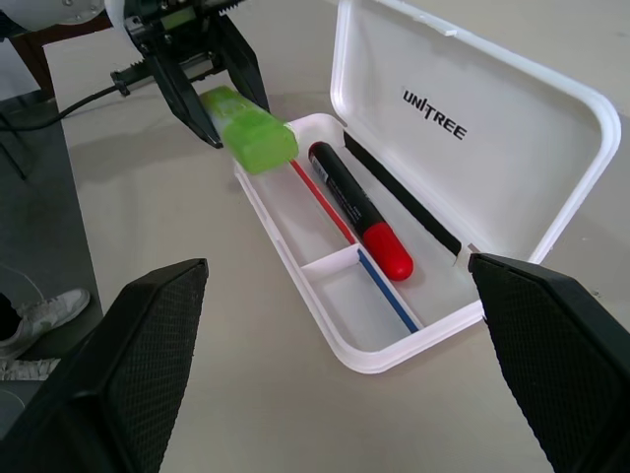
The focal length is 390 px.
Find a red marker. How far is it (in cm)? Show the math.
Location: (359, 210)
Opposite edges: (348, 220), (371, 203)
Apparent size = sqrt((371 - 348)**2 + (220 - 203)**2) = 29 px
True size ~ 1.7 cm
Distance from the camera = focal length * true size / apparent size = 390 * 1.7 / 29 = 22.9 cm
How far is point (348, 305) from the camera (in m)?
0.213
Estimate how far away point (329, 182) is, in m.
0.260
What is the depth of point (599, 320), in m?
0.064
